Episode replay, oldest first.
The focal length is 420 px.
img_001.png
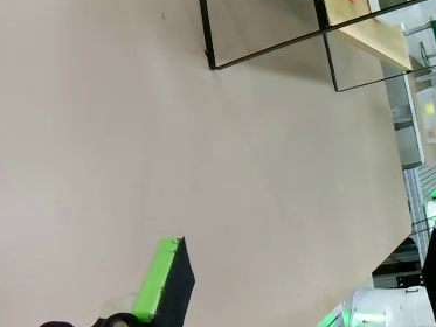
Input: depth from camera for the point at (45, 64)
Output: 0.329 metres
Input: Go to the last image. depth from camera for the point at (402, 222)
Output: 1.058 metres
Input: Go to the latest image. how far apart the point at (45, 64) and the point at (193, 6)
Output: 0.230 metres
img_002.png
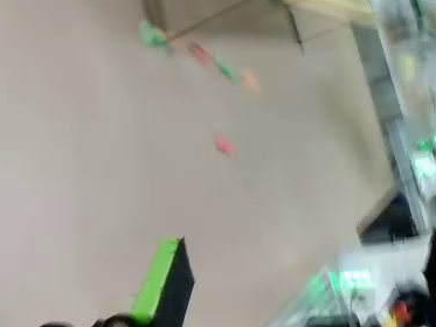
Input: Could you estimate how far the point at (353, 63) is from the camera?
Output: 1.053 metres
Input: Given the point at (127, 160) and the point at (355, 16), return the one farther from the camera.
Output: the point at (355, 16)
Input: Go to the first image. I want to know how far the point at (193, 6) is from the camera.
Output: 0.495 metres
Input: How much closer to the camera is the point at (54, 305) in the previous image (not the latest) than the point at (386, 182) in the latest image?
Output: 0.754 metres
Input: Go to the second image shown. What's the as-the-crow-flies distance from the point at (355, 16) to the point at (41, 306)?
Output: 0.585 metres
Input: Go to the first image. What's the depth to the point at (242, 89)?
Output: 0.556 metres
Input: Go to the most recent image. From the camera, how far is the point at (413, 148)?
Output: 1.993 metres
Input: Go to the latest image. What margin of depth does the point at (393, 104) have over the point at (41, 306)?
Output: 1.536 metres
